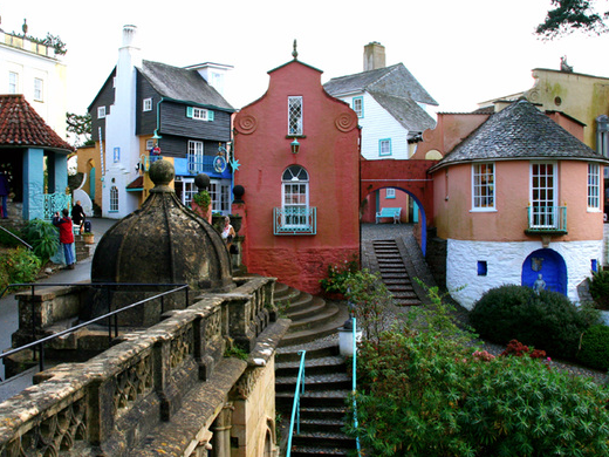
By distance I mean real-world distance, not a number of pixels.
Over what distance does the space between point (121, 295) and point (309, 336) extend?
28.3 ft

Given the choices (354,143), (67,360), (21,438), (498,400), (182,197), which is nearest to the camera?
(21,438)

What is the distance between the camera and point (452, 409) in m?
9.68

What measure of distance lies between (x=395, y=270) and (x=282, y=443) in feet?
40.7

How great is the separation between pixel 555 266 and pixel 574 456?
12.2 m

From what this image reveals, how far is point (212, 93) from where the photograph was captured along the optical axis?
1535 inches

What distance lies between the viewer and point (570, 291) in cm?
1962

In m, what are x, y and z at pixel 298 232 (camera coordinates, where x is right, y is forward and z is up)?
(-0.24, 19.69, -0.15)

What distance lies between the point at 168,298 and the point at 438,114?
61.7 ft

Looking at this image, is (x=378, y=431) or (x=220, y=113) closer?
(x=378, y=431)

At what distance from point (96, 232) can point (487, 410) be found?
856 inches

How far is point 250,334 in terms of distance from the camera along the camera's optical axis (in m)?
6.93

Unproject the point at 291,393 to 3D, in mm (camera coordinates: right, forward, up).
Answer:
(-318, 12636, -3827)

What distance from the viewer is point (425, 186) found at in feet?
77.7

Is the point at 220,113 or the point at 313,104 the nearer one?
the point at 313,104

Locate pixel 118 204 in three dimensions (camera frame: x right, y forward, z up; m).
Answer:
(-12.06, 34.84, 1.56)

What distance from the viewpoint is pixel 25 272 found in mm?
15149

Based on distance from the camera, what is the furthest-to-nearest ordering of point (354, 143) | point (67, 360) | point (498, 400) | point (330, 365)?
1. point (354, 143)
2. point (330, 365)
3. point (498, 400)
4. point (67, 360)

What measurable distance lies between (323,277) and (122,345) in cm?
1596

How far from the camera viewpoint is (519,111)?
70.9ft

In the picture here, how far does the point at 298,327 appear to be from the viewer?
1545 centimetres

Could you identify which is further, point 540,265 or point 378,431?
point 540,265

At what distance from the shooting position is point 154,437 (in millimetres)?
4064
